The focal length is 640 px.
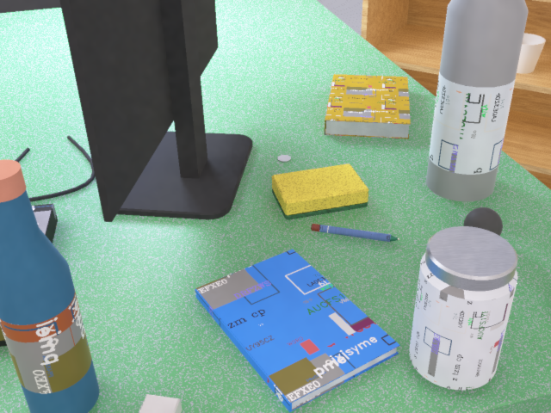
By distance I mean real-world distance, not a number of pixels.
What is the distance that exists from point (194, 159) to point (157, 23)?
7.30 inches

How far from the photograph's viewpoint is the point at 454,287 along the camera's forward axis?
20.02 inches

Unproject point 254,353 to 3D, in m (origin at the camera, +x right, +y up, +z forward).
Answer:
(-0.019, -0.135, 0.592)

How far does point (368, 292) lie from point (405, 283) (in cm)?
4.2

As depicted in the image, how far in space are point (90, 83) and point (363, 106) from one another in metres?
0.539

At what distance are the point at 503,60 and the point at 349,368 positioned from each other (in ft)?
1.279

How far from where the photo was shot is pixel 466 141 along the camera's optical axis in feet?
2.542

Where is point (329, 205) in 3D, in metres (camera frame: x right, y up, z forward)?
(0.067, 0.002, 0.796)

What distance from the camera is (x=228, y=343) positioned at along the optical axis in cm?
61.9

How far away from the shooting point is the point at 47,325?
48.6 centimetres

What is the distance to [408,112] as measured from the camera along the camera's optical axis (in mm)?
988

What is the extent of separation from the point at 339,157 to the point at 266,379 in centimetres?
43.0

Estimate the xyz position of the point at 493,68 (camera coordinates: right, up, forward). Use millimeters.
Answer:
(245, 155, 723)

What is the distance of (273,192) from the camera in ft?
2.752

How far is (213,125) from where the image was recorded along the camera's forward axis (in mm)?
1022

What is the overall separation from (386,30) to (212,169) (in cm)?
112.8

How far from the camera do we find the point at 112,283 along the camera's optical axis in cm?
69.8

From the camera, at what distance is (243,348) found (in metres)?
0.599
